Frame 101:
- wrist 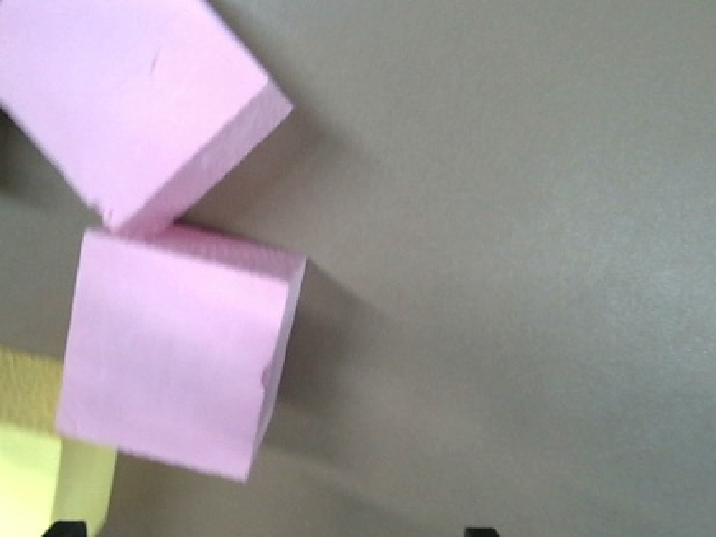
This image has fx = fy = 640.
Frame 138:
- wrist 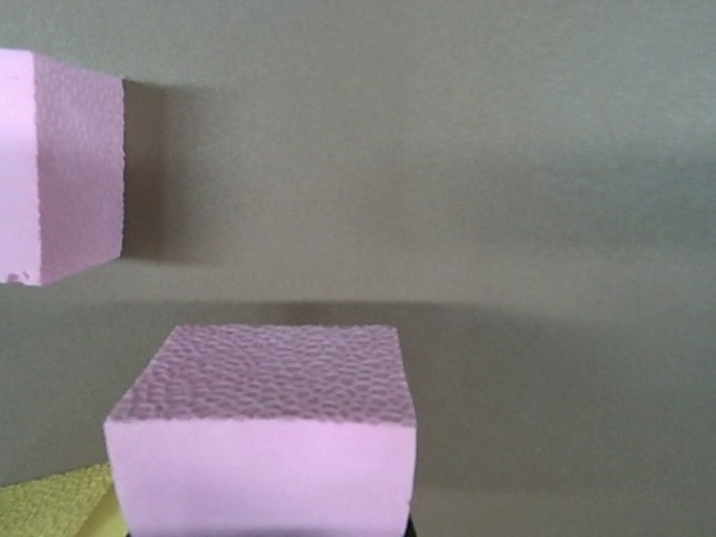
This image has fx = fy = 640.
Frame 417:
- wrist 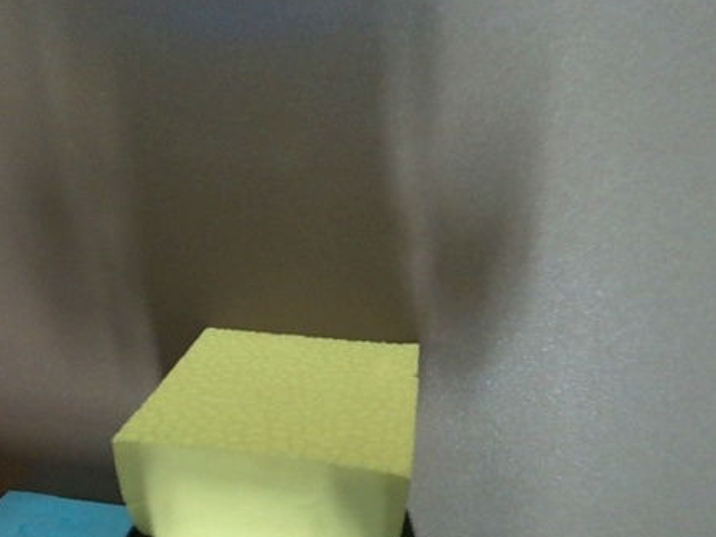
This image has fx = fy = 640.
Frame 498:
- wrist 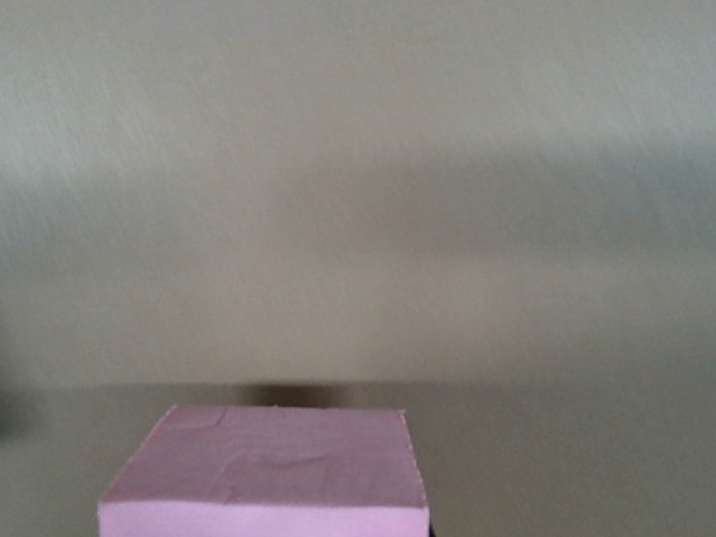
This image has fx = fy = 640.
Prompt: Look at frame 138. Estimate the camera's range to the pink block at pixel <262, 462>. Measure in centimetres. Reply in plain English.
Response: Approximately 12 centimeters.

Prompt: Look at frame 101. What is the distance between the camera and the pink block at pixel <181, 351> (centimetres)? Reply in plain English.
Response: That's 18 centimeters.

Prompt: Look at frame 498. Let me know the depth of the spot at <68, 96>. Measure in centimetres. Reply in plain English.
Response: I'd say 19 centimeters.

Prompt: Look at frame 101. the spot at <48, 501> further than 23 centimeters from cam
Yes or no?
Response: no

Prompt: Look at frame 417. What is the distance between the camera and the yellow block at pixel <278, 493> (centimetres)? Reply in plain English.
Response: Estimated at 12 centimeters.

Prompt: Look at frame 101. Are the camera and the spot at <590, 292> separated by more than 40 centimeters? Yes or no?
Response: no

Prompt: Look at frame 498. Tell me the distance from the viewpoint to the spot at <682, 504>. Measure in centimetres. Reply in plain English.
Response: It's 21 centimeters away.

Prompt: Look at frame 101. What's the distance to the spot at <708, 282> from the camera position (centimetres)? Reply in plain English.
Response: Depth: 24 centimeters.

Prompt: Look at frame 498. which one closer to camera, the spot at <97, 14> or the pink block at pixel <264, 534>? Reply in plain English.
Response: Closer: the pink block at pixel <264, 534>

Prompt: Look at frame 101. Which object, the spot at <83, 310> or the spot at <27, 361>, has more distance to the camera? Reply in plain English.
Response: The spot at <27, 361>.

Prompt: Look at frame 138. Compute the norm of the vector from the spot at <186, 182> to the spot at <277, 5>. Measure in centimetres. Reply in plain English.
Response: About 6 centimeters, straight-line.

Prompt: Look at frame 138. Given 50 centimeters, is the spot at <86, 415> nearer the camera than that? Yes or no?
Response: yes

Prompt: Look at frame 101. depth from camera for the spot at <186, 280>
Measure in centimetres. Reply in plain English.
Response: It's roughly 18 centimeters from the lens.

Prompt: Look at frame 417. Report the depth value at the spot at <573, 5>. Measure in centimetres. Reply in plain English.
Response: 15 centimeters, roughly.

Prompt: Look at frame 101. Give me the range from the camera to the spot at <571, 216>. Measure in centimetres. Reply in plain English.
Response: I'd estimate 23 centimeters.

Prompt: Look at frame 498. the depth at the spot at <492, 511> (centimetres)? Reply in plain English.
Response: Somewhere near 21 centimeters.

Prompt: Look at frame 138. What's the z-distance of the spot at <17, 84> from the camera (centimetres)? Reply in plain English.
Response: Estimated at 16 centimeters.

